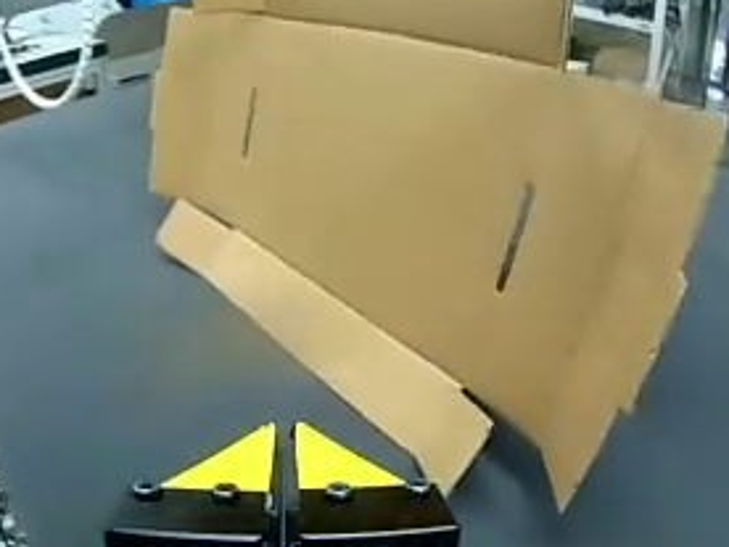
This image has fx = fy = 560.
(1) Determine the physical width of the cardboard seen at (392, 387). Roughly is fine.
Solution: 4 cm
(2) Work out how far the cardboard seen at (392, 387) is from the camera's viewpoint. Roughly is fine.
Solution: 25 cm
